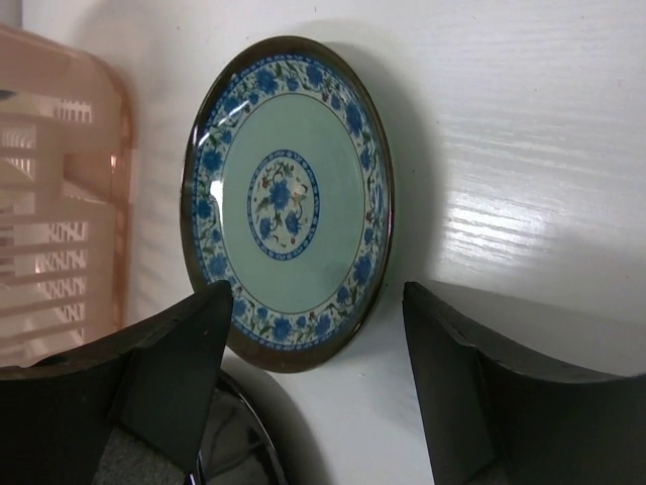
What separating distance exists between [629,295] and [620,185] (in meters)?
0.030

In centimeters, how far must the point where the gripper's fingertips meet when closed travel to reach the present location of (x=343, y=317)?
2.2

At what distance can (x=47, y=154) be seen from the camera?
26.8cm

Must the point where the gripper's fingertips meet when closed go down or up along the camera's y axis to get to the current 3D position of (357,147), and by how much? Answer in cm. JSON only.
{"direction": "up", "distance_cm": 5.6}

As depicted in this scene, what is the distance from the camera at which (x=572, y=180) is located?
0.114m

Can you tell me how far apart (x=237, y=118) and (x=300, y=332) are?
11.6cm

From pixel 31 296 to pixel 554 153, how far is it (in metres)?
0.334

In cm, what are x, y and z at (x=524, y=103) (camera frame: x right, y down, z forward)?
(6.0, -4.2, 12.2)

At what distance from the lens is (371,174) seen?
15.3 centimetres

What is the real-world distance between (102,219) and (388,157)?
0.267m

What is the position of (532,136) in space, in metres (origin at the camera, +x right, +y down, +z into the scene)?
(0.062, -0.032, 0.121)

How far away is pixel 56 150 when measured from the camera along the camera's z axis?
0.890 feet

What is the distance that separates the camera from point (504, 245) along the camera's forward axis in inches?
5.03

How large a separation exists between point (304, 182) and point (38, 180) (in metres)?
0.206

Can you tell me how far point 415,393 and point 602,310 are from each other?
0.073 metres

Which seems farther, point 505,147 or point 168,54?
point 168,54

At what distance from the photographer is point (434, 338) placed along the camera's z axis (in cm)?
10.2

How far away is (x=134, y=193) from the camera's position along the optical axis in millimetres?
322

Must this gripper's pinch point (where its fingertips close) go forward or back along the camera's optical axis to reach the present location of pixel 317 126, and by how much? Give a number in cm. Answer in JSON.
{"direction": "forward", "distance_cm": 2.6}

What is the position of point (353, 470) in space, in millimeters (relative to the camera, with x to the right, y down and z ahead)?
(10, 103, 176)

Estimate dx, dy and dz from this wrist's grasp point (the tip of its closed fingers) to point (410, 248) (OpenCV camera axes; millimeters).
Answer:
(36, -16, 2)

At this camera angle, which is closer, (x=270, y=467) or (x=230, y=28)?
(x=270, y=467)

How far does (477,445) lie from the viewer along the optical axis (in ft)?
0.238

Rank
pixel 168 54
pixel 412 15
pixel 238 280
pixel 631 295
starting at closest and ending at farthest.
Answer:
pixel 631 295 → pixel 412 15 → pixel 238 280 → pixel 168 54

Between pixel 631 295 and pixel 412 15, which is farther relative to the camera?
pixel 412 15

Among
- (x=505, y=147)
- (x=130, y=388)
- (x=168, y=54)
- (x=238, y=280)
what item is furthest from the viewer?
(x=168, y=54)

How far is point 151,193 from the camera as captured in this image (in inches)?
11.83
